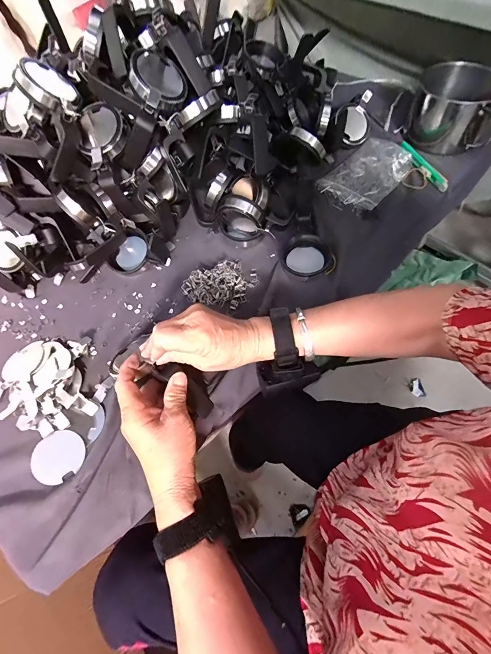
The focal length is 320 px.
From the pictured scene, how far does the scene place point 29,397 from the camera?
0.382m

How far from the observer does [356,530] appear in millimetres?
293

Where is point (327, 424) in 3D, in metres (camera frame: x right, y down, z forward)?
(0.125, 0.147, 0.478)

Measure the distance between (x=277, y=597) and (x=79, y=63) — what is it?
681 mm

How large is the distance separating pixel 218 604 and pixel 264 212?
0.445 meters

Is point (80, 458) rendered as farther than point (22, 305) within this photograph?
No

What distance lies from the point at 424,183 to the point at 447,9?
0.729 feet

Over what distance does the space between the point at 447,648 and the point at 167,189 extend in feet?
1.772

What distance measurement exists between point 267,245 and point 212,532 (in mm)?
381

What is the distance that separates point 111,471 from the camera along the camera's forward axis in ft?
1.111

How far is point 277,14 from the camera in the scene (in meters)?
0.761

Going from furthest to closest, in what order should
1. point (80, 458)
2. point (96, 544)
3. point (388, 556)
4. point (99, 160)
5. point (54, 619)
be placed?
point (54, 619), point (99, 160), point (80, 458), point (96, 544), point (388, 556)

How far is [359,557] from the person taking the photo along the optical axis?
0.276 metres

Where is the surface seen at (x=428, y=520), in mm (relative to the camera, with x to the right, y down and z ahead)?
(129, 136, 221)

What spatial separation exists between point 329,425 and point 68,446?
1.145 ft

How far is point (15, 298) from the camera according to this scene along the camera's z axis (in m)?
0.470

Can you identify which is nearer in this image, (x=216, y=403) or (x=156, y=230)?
(x=216, y=403)

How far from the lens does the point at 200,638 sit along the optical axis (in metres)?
0.231

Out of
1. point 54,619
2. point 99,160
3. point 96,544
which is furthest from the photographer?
point 54,619

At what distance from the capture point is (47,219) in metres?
0.443

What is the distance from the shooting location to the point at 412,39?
0.554m

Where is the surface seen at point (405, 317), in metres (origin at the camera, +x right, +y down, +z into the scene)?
(0.168, -0.010, 0.331)
